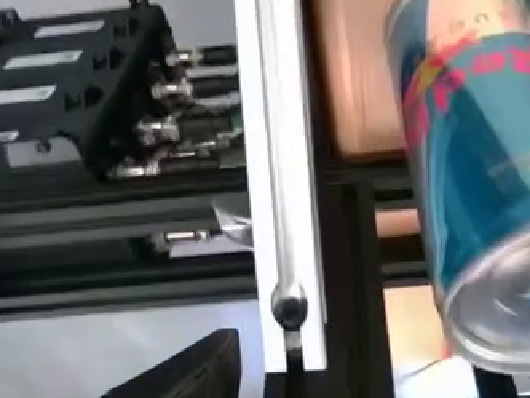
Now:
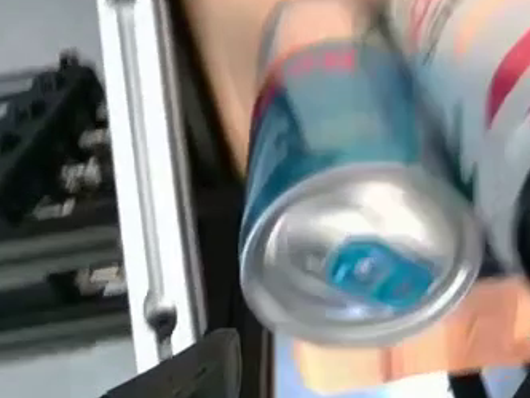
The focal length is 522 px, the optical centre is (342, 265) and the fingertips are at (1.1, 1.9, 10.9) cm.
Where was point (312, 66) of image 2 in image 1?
[499, 64]
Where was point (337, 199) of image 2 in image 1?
out of view
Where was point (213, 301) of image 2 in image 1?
[330, 291]
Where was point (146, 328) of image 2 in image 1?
[272, 318]
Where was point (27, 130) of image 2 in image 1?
[108, 81]
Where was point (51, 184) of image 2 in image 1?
[130, 136]
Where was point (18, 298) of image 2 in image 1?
[98, 256]
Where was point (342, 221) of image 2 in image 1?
out of view
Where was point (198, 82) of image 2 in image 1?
[311, 40]
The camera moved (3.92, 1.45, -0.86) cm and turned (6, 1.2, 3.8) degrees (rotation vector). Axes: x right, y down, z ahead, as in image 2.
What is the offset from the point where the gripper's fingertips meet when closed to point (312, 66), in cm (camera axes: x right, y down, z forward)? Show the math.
Same point in image 1: (499, 64)
Lens distortion: small
Without the rotation = (499, 64) rotated by (-6, -1.2, -3.8) degrees = (471, 116)
Shift in x = 471 - 312 = 159 px
Pixels from centre = 471 - 342 = 129 px
Depth = (focal length * move right - pixels from centre * move ahead) / shift = (522 * 3.92 - 129 * (-0.86)) / 159 = (2046.24 - (-110.94)) / 159 = 2157.18 / 159 = 13.6 cm
Right of the camera = (x - centre x) * depth / focal length = (312 - 342) * 13.6 / 522 = -0.8 cm
Down from the camera = (y - centre y) * depth / focal length = (66 - 265) * 13.6 / 522 = -5.2 cm
Offset = (right, down, depth) - fingertips = (-0.8, -5.2, 13.6) - (1.1, 1.9, 10.9) = (-1.9, -7.1, 2.7) cm
Is that point where the fingertips would close? no
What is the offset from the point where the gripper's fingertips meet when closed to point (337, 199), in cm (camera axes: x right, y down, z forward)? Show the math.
Same point in image 1: out of view, so can't triangulate
Depth: about 10.5 cm
Right of the camera = (x - centre x) * depth / focal length = (337 - 342) * 10.5 / 522 = -0.1 cm
Down from the camera = (y - centre y) * depth / focal length = (199 - 265) * 10.5 / 522 = -1.3 cm
Offset = (right, down, depth) - fingertips = (-0.1, -1.3, 10.5) - (1.1, 1.9, 10.9) = (-1.2, -3.2, -0.4) cm
Is that point where the fingertips would close? no
